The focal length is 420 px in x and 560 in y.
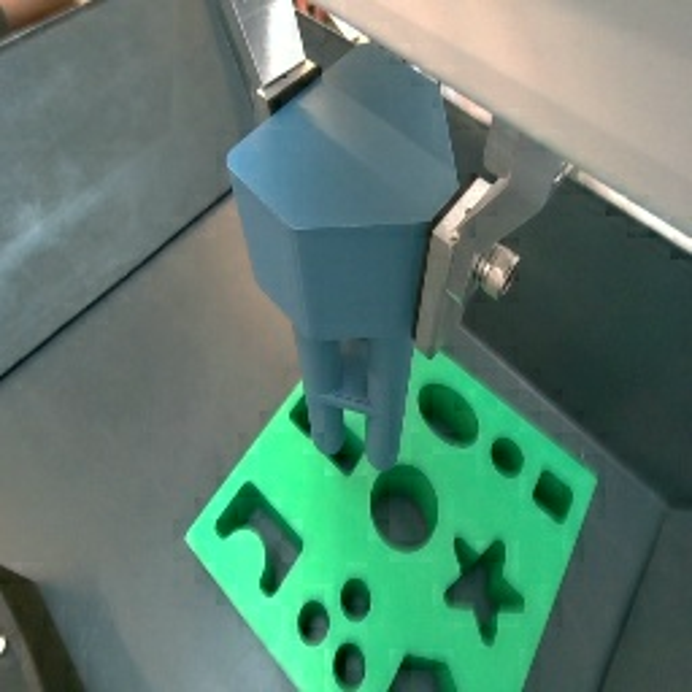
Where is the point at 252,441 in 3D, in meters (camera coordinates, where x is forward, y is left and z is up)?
(0.402, 0.082, -0.069)

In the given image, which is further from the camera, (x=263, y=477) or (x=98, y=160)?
(x=98, y=160)

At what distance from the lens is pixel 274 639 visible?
285 millimetres

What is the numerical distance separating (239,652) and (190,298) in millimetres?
283

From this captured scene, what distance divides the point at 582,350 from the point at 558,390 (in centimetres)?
5.0

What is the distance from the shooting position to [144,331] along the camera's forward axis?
459 mm

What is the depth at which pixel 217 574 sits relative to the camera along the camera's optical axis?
0.999ft

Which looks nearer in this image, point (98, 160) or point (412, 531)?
point (412, 531)

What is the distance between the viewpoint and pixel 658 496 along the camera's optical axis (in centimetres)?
37.3

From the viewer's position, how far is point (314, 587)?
0.299 meters

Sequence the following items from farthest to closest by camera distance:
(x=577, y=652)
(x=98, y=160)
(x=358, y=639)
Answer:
(x=98, y=160) → (x=577, y=652) → (x=358, y=639)

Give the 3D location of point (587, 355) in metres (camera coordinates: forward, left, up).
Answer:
(0.360, -0.215, -0.006)

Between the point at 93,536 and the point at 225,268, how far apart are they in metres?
0.249

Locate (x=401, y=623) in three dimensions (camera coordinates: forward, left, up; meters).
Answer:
(0.289, -0.043, -0.143)

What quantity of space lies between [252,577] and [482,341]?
289 mm

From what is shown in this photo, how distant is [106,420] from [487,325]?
0.388 meters

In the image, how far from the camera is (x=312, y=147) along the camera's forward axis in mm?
133

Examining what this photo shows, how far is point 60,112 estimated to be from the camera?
431mm

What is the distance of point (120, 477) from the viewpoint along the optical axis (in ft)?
1.269

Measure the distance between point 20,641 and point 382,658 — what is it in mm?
241

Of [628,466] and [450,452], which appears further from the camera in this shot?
[628,466]

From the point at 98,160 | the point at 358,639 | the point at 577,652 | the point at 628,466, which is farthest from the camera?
the point at 98,160

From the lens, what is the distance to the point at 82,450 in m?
0.398
